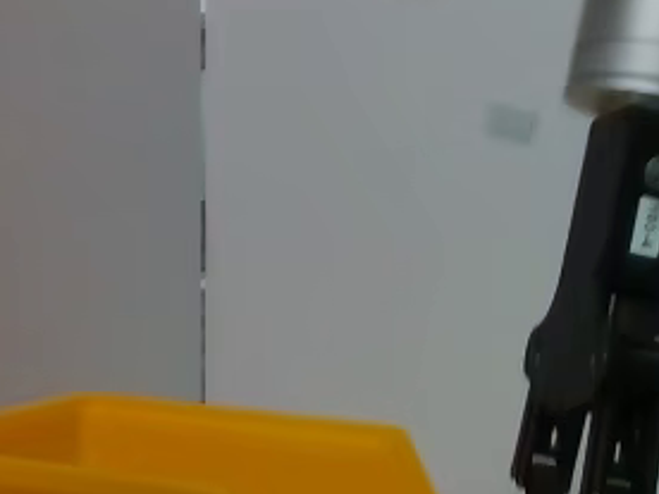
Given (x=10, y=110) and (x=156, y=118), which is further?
(x=156, y=118)

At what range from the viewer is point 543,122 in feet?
2.832

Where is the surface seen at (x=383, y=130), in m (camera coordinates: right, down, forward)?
(0.033, -0.071, 0.891)

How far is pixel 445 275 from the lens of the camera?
88.8 cm

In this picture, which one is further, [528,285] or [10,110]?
[528,285]

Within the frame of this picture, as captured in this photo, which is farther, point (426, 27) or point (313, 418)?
point (426, 27)

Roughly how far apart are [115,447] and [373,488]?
143 mm

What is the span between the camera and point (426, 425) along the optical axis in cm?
90.1

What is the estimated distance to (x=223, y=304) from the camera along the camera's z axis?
3.050 feet

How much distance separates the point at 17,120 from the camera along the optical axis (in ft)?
2.487

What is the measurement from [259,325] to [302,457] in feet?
0.905

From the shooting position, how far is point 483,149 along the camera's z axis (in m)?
0.874

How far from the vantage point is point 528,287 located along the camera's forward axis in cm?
87.4

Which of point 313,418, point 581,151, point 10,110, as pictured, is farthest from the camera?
point 581,151

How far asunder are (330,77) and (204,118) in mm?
85

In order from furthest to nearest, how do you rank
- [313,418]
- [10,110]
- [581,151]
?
[581,151] → [10,110] → [313,418]

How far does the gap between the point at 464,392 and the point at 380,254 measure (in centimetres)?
10.0

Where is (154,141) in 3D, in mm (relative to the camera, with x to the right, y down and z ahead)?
(-102, -61, 872)

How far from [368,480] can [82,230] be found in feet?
0.840

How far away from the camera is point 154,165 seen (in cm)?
87.3

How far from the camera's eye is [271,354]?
3.033 ft

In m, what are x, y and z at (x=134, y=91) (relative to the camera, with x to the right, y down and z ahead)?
(-0.110, -0.088, 0.851)

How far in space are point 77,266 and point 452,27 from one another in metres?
0.261
